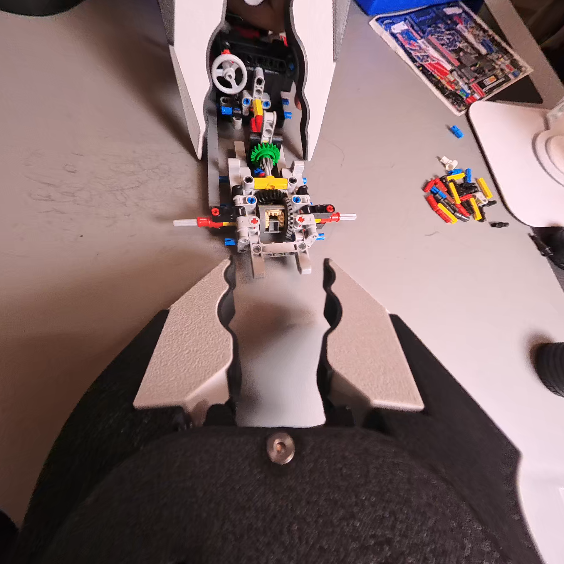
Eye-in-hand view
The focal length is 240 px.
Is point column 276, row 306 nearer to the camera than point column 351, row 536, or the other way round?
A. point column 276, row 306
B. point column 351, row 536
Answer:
B.
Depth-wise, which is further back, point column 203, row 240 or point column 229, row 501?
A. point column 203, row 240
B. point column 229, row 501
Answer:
A.
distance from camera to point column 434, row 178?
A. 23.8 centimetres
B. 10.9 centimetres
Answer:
A.
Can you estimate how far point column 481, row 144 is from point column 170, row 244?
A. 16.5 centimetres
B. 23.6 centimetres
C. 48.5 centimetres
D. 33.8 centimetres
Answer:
D.
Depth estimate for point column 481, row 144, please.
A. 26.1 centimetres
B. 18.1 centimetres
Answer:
A.
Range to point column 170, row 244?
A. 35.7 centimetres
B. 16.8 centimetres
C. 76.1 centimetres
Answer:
B.
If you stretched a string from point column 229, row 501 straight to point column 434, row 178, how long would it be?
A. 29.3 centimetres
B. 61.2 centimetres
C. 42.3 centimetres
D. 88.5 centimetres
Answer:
A.
